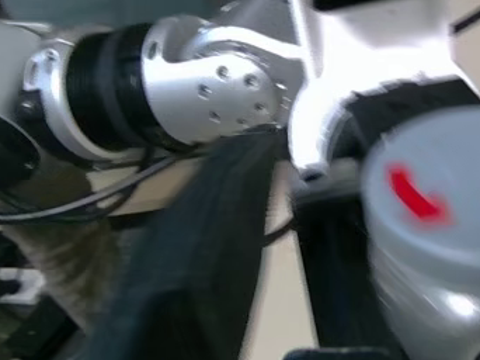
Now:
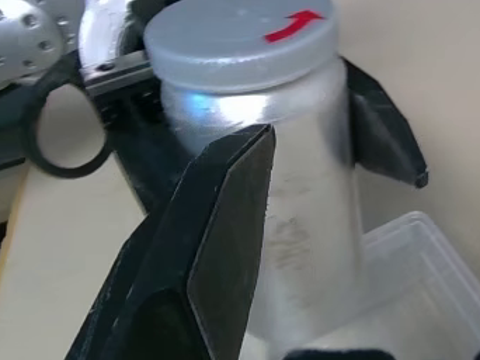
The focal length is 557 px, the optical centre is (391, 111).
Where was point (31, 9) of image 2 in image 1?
[254, 69]
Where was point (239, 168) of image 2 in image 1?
on the gripper
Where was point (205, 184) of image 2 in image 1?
on the gripper
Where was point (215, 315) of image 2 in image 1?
on the gripper
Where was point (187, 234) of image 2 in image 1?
on the gripper
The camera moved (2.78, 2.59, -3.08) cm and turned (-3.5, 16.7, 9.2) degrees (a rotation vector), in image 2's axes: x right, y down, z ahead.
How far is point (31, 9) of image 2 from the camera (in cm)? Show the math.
Match in image 1: (254, 69)
Lens distortion: small
Without the rotation = (254, 69) rotated by (3.5, -16.7, -9.2) degrees = (53, 67)
Disparity in y = 67 - 9 = 58 px
Pixels from centre = 67 - 111 = -44 px
Depth = (focal length · move down - pixels from centre · move ahead) / disparity = (557 · 2.59 - (-44) · (-3.08)) / 58 = (1442.63 - 135.52) / 58 = 1307.11 / 58 = 22.5 cm
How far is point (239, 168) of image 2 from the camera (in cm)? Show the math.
Match in image 1: it moves with the camera, so can't triangulate
Depth by eye ≈ 10.2 cm
